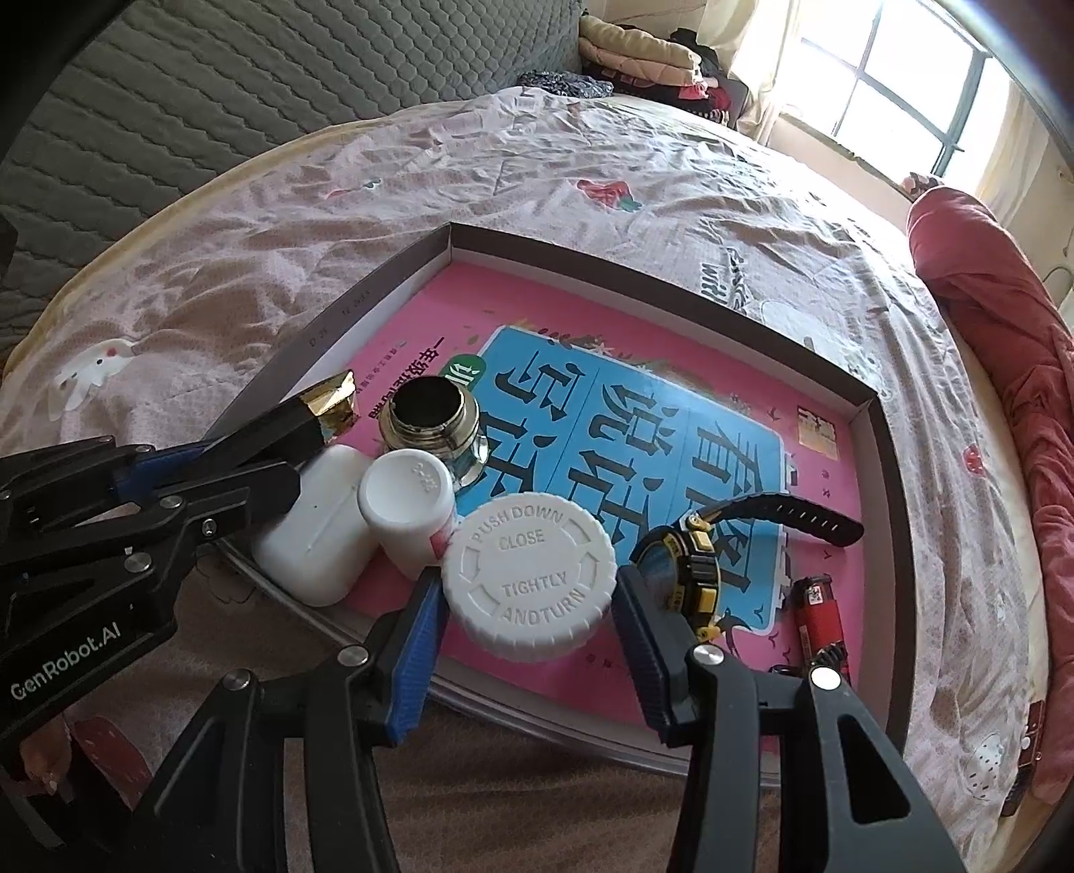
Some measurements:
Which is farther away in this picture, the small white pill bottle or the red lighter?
the red lighter
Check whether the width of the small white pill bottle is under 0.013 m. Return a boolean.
false
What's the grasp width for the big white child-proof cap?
0.047 m
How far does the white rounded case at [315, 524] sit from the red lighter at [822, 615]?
0.195 m
